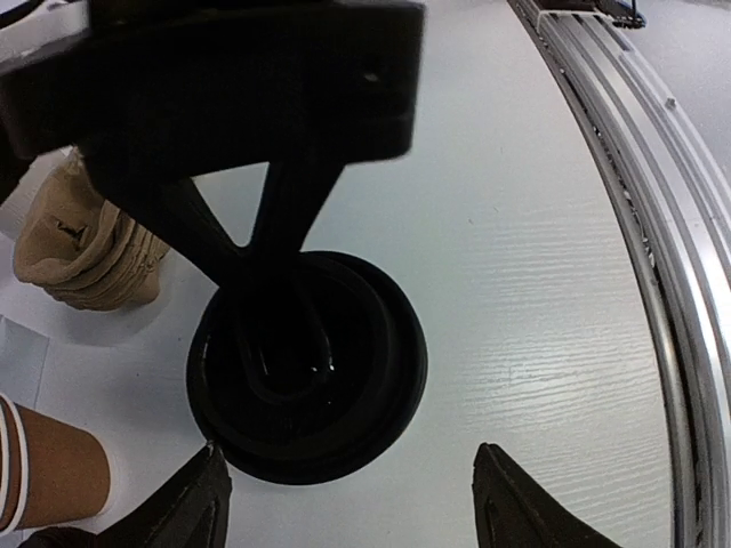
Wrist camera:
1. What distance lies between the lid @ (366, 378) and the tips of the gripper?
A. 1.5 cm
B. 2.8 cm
B. 2.8 cm
